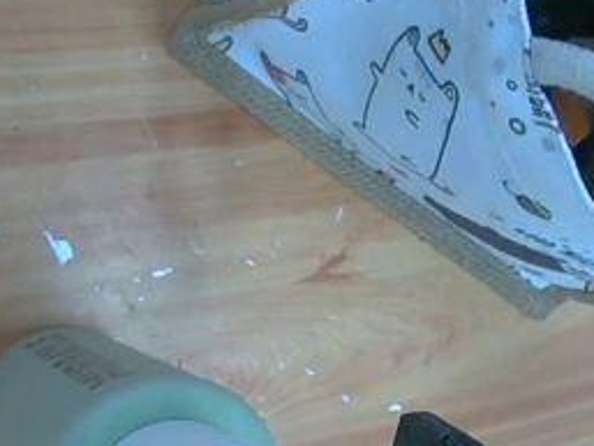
[INFO] camera range to the spot at x=491, y=181: 281 mm
[INFO] farthest of the spot at x=396, y=51 and the spot at x=578, y=79: the spot at x=396, y=51
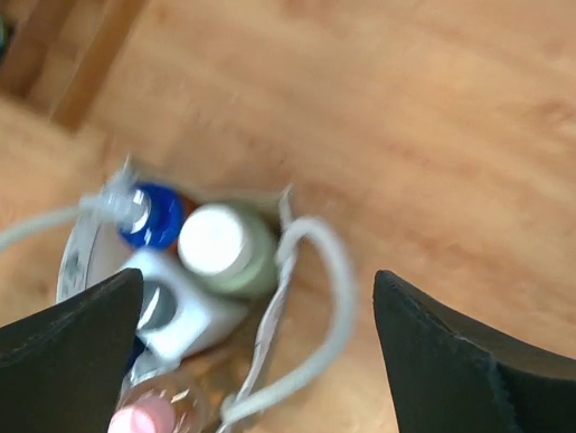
[INFO] camera range to the spot at x=487, y=231: 445 mm
[INFO] farthest of the spot at x=406, y=309 and the spot at x=196, y=265: the spot at x=196, y=265
